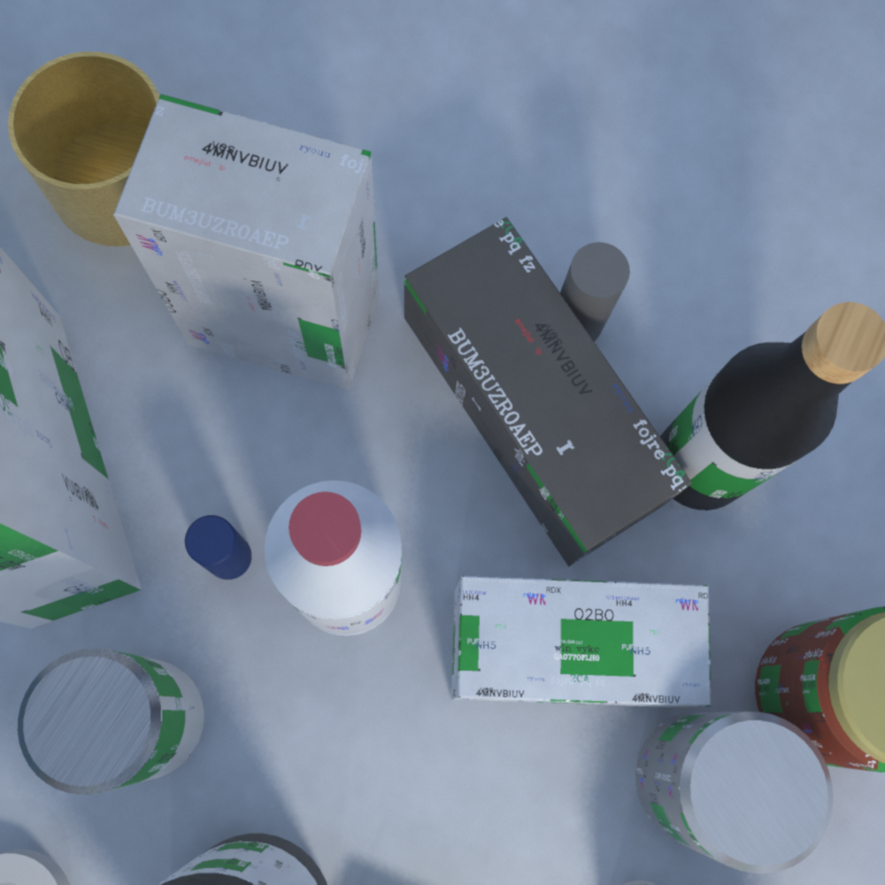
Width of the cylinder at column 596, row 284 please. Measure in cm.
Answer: 3.2 cm
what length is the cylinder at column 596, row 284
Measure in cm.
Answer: 4.6 cm
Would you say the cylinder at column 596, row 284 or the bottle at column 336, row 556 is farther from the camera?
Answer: the cylinder
